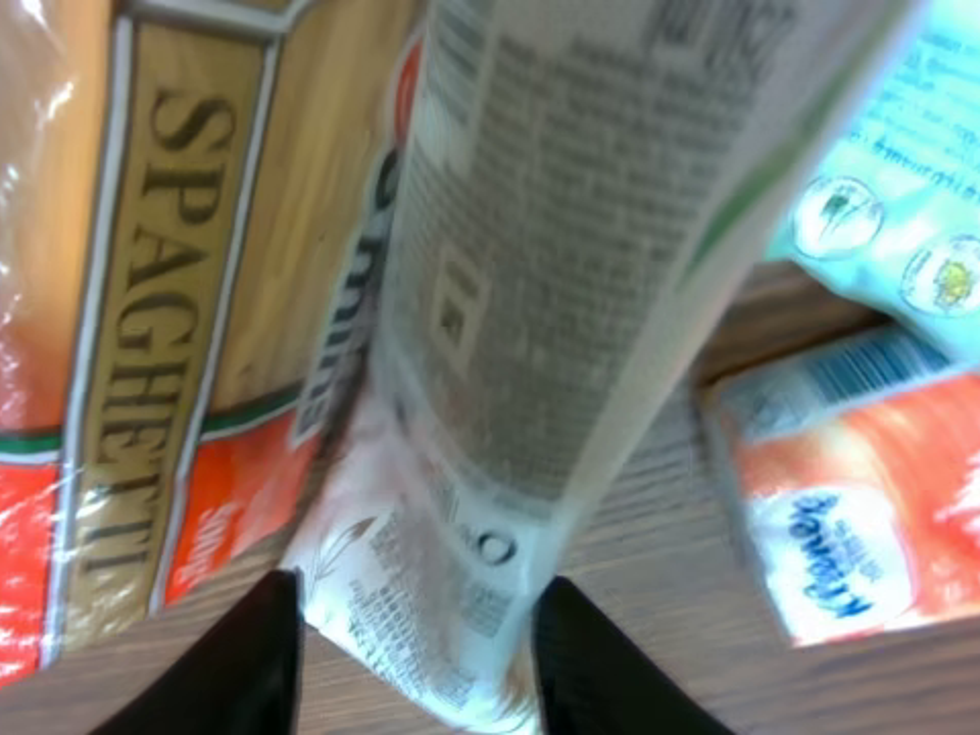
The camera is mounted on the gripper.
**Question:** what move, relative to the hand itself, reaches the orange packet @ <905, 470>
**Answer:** 3 in to the right; 0 in up; 1 in forward.

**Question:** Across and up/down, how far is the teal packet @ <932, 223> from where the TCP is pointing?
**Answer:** 3 in to the right; 2 in up.

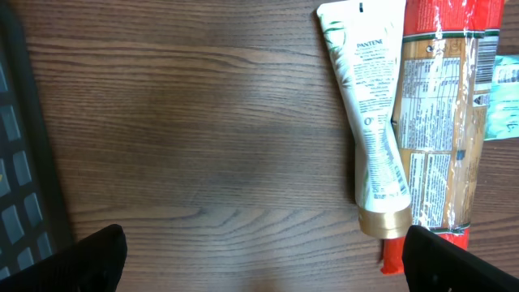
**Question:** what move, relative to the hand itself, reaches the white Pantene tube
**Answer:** 3 in to the right; 3 in up; 7 in forward.

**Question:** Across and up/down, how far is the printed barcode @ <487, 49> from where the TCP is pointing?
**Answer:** 8 in to the right; 2 in up.

